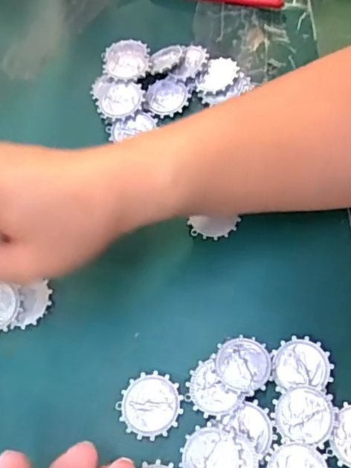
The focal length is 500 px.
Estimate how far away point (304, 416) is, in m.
0.27
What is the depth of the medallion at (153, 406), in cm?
27.3
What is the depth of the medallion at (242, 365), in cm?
28.0
